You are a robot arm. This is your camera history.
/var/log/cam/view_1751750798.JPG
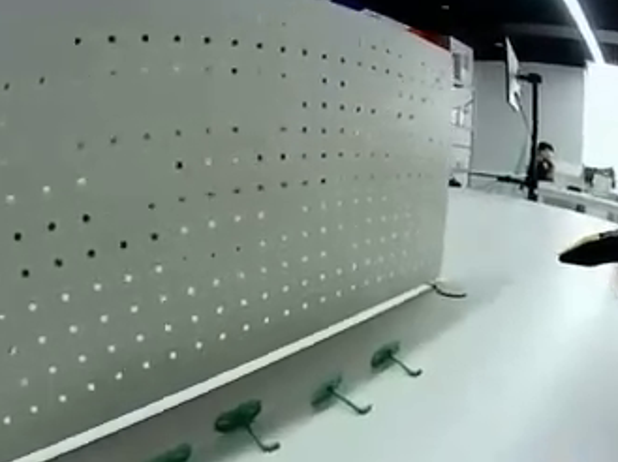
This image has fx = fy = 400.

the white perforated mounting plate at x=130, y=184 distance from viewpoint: 27.0 cm
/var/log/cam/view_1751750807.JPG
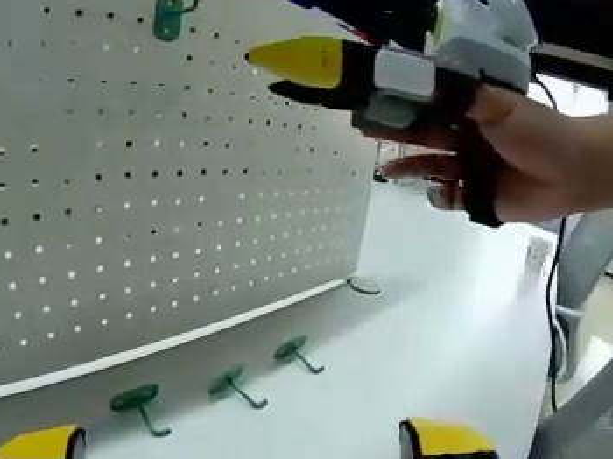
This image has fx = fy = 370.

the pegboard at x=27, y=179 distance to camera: 20.6 cm
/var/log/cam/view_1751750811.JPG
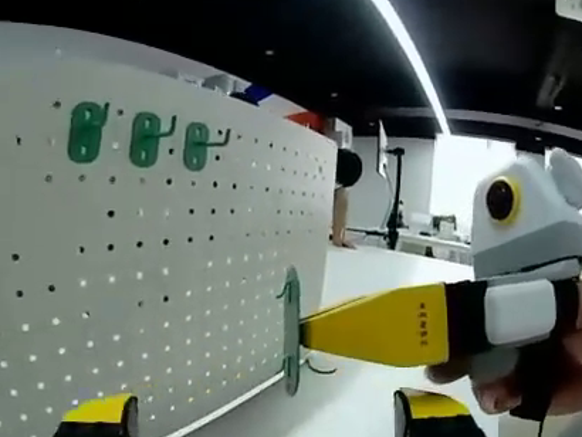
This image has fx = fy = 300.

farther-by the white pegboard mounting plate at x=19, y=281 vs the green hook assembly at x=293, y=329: 4.1 cm
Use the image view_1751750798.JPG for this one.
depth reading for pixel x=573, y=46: 400.9 cm
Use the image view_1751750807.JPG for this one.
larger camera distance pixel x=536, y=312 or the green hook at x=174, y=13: Pixel x=536, y=312
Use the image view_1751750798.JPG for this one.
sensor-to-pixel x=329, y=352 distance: 41.4 cm
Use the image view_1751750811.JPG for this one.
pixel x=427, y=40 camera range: 267.4 cm
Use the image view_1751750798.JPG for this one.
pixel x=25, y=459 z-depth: 21.8 cm
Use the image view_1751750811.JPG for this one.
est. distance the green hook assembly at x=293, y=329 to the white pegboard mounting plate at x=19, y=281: 18.6 cm
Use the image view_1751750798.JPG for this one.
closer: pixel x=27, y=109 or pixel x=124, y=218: Pixel x=27, y=109
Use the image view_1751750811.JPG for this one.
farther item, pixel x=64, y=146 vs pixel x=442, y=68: Pixel x=442, y=68
